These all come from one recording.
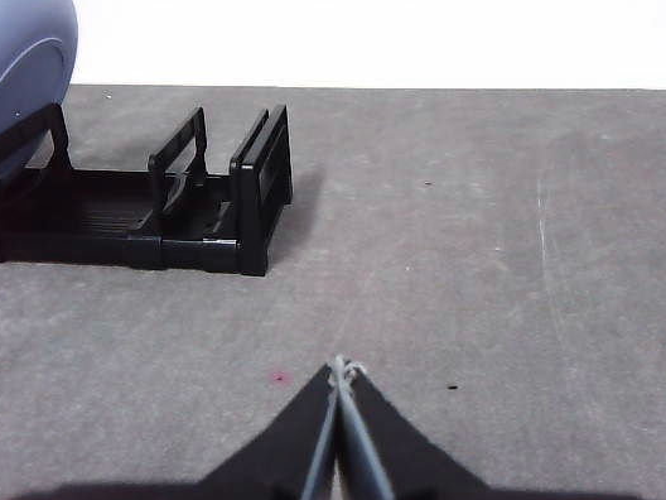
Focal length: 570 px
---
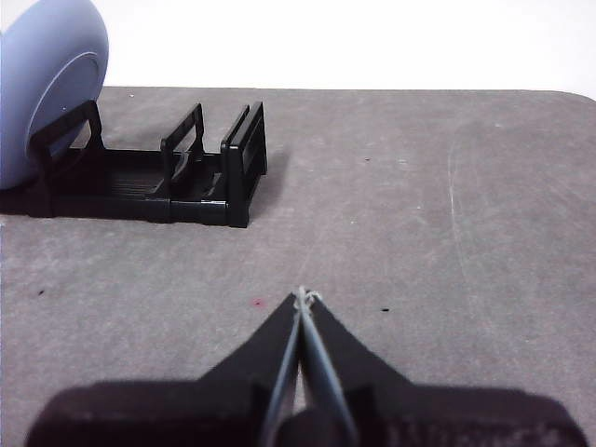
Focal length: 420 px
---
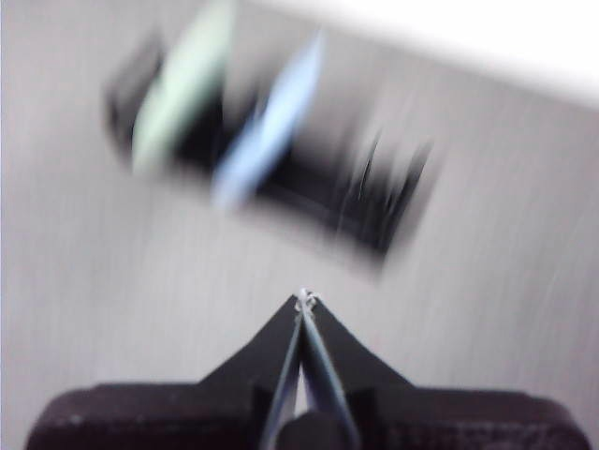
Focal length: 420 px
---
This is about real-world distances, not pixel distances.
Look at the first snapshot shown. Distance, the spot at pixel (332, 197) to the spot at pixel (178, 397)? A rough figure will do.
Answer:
0.24 m
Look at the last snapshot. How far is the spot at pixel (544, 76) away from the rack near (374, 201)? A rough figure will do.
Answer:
0.38 m
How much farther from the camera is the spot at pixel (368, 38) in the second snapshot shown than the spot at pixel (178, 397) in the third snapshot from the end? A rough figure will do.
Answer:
0.41 m
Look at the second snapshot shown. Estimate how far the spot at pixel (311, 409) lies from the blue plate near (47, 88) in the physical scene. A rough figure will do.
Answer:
0.34 m
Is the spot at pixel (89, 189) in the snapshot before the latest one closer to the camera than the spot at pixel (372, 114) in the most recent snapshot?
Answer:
Yes
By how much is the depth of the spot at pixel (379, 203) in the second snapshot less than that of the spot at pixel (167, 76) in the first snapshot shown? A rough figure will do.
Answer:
0.35 m
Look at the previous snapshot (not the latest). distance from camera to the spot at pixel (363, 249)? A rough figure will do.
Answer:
0.35 m
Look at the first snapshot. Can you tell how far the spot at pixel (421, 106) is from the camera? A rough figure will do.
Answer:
0.67 m
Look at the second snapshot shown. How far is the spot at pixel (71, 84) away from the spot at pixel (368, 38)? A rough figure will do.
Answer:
0.48 m
